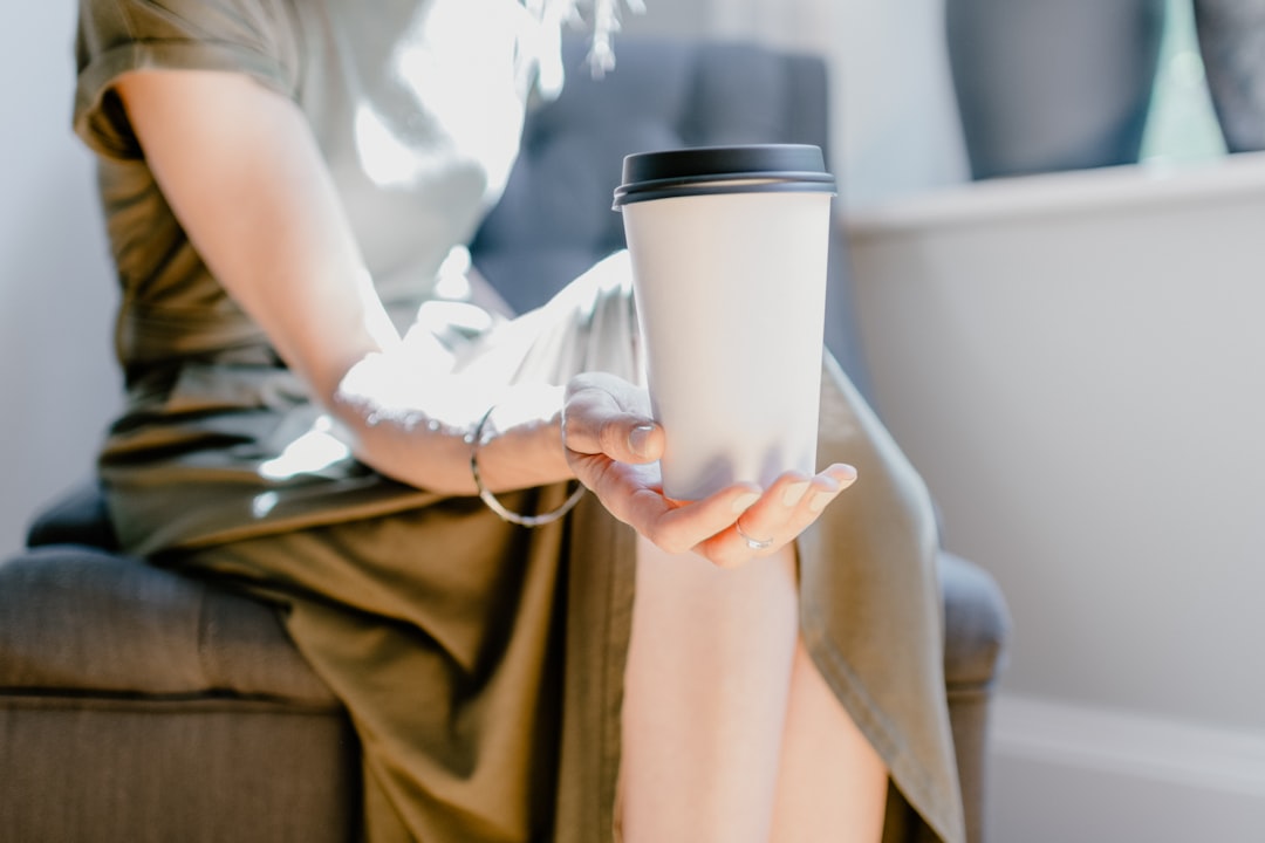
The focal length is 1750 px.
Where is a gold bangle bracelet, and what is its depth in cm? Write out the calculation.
Location: (491, 497)
Opposite edges: (465, 440), (552, 522)
Size in pixels = √((552 − 465)² + (522 − 440)²) = 120 px
Real size ≈ 6.6 cm
Depth = focal length × real size ÷ size in pixels = 1750 × 6.6 ÷ 120 = 96.2 cm
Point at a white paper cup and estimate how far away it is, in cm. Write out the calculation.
Location: (731, 306)
Opposite edges: (724, 146), (737, 480)
Size in pixels = √((737 − 724)² + (480 − 146)²) = 334 px
Real size ≈ 14.3 cm
Depth = focal length × real size ÷ size in pixels = 1750 × 14.3 ÷ 334 = 74.9 cm
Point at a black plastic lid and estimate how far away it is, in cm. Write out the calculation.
Location: (724, 170)
Opposite edges: (626, 177), (825, 164)
Size in pixels = √((825 − 626)² + (177 − 164)²) = 199 px
Real size ≈ 8.3 cm
Depth = focal length × real size ÷ size in pixels = 1750 × 8.3 ÷ 199 = 73.0 cm
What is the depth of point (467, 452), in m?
0.95
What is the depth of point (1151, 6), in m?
1.39
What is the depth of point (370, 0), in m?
1.16
